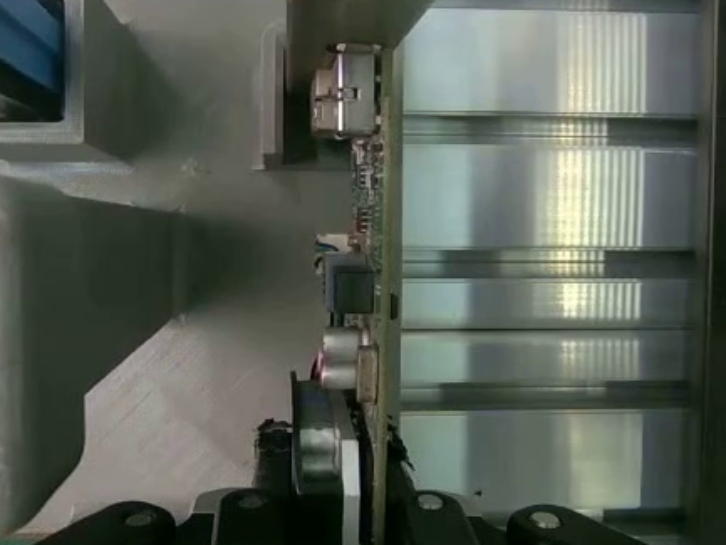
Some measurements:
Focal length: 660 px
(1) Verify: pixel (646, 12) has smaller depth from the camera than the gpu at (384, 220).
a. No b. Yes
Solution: a. No
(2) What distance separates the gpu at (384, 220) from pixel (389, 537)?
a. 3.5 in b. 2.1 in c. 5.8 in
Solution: b. 2.1 in
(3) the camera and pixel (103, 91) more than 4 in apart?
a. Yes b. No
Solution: a. Yes
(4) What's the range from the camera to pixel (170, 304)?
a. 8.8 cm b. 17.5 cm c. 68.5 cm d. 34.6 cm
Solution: b. 17.5 cm
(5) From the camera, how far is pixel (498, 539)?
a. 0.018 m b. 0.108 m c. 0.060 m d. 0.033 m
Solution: b. 0.108 m
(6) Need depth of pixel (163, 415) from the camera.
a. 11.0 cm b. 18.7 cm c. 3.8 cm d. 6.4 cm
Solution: b. 18.7 cm
